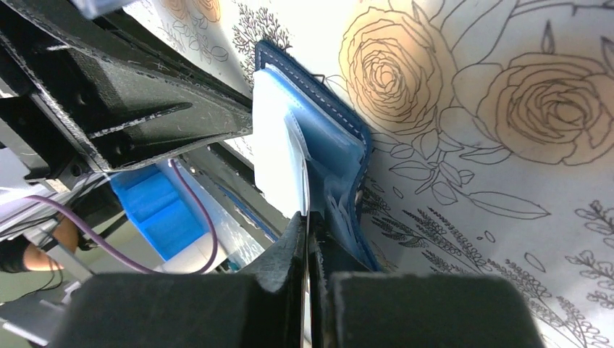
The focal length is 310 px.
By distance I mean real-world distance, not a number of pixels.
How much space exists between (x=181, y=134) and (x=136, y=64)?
0.042 meters

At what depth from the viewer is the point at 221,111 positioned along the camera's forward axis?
15.6 cm

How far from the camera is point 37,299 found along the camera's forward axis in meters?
0.701

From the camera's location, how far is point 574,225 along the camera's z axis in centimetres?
7.6

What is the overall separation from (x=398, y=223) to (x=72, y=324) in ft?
0.391

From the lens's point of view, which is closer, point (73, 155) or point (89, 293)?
point (89, 293)

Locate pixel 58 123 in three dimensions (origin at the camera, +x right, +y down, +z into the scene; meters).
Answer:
(-0.114, -0.024, 0.140)

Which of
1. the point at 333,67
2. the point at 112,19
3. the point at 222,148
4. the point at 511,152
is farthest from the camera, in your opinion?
the point at 222,148

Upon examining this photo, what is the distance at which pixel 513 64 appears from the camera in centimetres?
6.6

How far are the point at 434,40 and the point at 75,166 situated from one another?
6.58 inches

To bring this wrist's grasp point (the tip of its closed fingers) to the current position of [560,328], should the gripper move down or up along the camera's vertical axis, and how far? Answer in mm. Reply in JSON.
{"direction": "down", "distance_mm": 30}

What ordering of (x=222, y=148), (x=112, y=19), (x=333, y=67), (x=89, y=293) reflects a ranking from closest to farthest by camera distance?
(x=89, y=293) → (x=333, y=67) → (x=112, y=19) → (x=222, y=148)

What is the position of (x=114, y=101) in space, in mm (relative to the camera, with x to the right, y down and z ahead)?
(-94, -36, 149)

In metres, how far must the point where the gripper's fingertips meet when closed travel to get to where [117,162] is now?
0.103

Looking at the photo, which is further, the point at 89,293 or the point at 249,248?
the point at 249,248

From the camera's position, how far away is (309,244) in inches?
4.22

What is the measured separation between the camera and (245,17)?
0.131m

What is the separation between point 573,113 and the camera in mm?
63

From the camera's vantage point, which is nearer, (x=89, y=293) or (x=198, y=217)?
(x=89, y=293)

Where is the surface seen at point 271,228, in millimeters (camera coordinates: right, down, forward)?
(-35, 46, 290)

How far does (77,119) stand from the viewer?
0.140 meters

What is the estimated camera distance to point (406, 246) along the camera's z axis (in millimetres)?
138

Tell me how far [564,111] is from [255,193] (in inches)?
8.94

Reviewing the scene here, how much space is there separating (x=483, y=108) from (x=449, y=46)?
0.057 feet

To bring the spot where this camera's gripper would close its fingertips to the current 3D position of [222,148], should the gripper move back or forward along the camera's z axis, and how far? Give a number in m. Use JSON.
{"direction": "forward", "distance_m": 0.133}

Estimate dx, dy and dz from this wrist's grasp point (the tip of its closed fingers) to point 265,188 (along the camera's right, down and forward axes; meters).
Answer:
(-0.027, -0.011, 0.046)

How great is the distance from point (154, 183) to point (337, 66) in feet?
2.559
